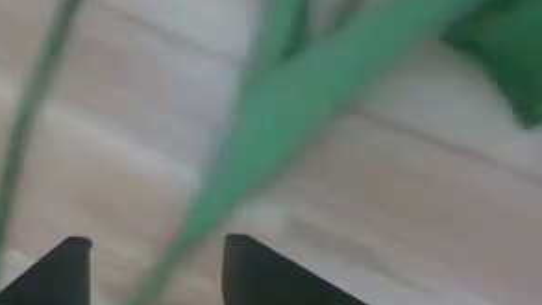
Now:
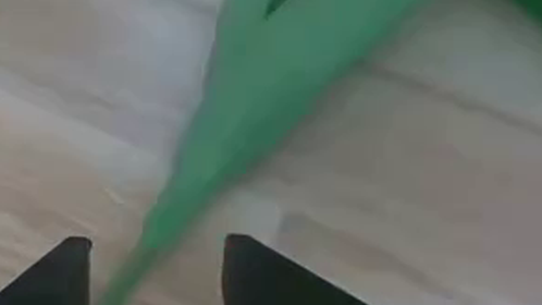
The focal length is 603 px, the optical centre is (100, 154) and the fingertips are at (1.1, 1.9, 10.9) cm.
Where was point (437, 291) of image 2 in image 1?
[406, 282]
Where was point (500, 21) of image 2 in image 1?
[461, 75]
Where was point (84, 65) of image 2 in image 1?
[140, 100]
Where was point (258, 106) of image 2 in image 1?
[268, 134]
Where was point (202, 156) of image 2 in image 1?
[227, 171]
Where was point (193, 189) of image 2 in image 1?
[219, 196]
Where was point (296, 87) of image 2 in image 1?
[297, 121]
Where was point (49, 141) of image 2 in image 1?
[111, 156]
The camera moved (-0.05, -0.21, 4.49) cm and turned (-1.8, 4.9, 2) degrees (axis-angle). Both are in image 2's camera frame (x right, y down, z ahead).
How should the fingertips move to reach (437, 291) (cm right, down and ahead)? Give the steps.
Match in image 1: (406, 282)
Lens distortion: small
Without the rotation = (406, 282) rotated by (1.8, -4.9, -2) degrees = (346, 248)
Parallax in x = 346 − 437 = -91 px
Pixels from centre = 346 − 100 = 246 px
Depth = (focal length × move right − pixels from centre × move ahead) ÷ parallax = (603 × (-0.05) − 246 × 4.49) ÷ (-91) = (-30.15 − 1104.54) ÷ (-91) = -1134.69 ÷ (-91) = 12.5 cm
Right of the camera = (x − centre x) × depth ÷ focal length = (437 − 100) × 12.5 ÷ 603 = 7.0 cm
Down from the camera = (y − centre y) × depth ÷ focal length = (291 − 154) × 12.5 ÷ 603 = 2.8 cm
Offset = (right, down, depth) − fingertips = (7.0, 2.8, 12.5) − (1.1, 1.9, 10.9) = (5.9, 0.9, 1.6) cm
Between the fingers? no
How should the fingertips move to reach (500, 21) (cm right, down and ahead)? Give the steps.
Match in image 1: (461, 75)
Lens distortion: small
Without the rotation = (461, 75) rotated by (1.8, -4.9, -2) degrees = (393, 48)
Parallax in x = 393 − 500 = -107 px
Pixels from centre = 393 − 100 = 293 px
Depth = (focal length × move right − pixels from centre × move ahead) ÷ parallax = (603 × (-0.05) − 293 × 4.49) ÷ (-107) = (-30.15 − 1315.57) ÷ (-107) = -1345.72 ÷ (-107) = 12.6 cm
Right of the camera = (x − centre x) × depth ÷ focal length = (500 − 100) × 12.6 ÷ 603 = 8.4 cm
Down from the camera = (y − centre y) × depth ÷ focal length = (21 − 154) × 12.6 ÷ 603 = -2.8 cm
Offset = (right, down, depth) − fingertips = (8.4, -2.8, 12.6) − (1.1, 1.9, 10.9) = (7.3, -4.7, 1.7) cm
Between the fingers? no
